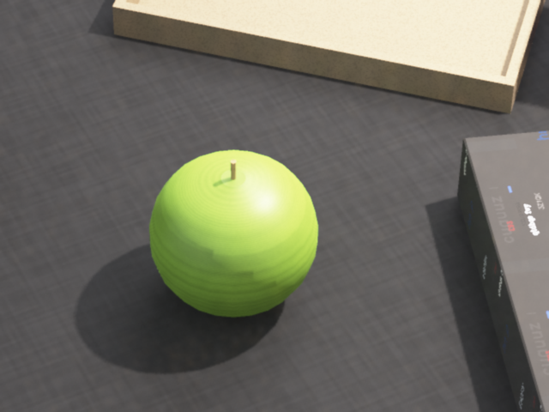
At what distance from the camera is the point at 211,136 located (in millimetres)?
1027

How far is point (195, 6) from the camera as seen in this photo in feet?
3.581

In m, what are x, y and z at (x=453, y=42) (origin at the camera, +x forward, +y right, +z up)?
(1.074, 0.092, 0.084)

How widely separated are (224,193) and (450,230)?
0.439 feet

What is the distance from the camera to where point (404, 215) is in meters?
0.990

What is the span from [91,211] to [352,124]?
0.140 meters

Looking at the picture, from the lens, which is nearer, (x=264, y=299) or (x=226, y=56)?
(x=264, y=299)

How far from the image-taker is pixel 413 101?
104.6 cm

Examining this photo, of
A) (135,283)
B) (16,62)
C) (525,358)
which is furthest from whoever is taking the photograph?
(16,62)

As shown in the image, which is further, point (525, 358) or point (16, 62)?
point (16, 62)

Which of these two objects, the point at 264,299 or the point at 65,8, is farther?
the point at 65,8

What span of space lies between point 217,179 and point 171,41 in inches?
7.17

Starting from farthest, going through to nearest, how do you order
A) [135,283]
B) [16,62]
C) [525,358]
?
[16,62]
[135,283]
[525,358]

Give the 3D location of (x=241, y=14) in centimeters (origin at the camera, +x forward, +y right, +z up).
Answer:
(108.7, -1.7, 10.0)

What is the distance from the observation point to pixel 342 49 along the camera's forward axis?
104.5 cm

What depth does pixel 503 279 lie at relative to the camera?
0.912 m

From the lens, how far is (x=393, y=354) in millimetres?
929

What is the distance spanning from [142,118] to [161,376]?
167mm

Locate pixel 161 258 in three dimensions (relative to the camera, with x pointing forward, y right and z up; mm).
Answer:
(914, -49, -23)

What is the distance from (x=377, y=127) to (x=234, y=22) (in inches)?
4.08

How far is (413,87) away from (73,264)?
0.202 meters

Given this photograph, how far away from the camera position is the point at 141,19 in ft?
3.500

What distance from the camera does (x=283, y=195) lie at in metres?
0.909
